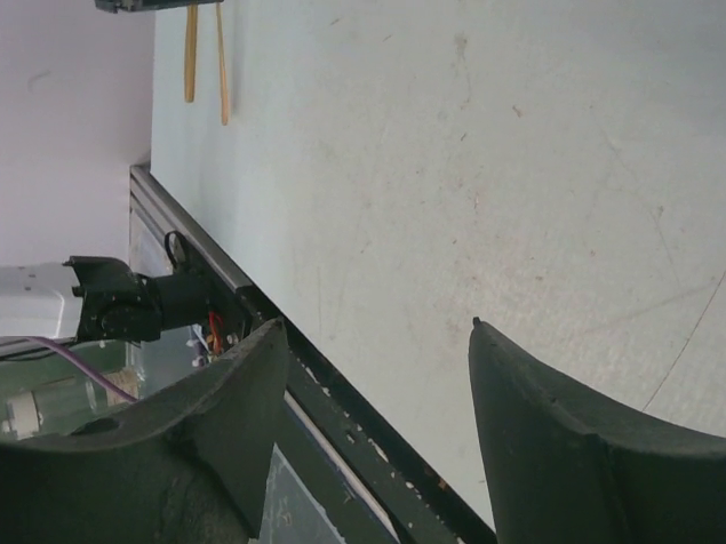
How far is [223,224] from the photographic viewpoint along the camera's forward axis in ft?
1.819

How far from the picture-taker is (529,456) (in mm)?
89

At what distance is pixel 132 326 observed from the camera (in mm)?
514

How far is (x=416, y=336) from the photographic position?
0.342m

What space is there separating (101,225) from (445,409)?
686 millimetres

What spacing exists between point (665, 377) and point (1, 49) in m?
0.774

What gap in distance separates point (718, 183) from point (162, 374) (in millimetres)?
789

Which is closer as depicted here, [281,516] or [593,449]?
[593,449]

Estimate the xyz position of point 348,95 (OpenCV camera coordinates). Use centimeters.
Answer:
(-1.0, -12.9, 36.2)

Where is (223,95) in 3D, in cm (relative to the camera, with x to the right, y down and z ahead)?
(-14.3, -18.2, 51.2)

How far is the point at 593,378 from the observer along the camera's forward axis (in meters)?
0.246

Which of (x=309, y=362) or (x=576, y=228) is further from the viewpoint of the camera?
(x=309, y=362)

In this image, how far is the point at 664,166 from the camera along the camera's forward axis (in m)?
0.207

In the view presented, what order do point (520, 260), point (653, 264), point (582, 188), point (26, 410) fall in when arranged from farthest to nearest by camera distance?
point (26, 410)
point (520, 260)
point (582, 188)
point (653, 264)

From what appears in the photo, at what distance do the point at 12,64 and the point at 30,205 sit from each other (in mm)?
192

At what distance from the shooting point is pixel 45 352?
2.755 feet

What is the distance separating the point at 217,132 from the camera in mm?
533

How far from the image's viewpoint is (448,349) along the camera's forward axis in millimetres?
321

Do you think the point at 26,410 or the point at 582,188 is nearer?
the point at 582,188

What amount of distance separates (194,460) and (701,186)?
0.710 ft

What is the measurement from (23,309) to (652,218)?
49.5 cm

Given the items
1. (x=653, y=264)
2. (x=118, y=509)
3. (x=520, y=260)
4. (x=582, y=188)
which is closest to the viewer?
(x=118, y=509)

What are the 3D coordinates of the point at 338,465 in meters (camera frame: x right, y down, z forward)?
(-0.021, 0.172, 0.438)
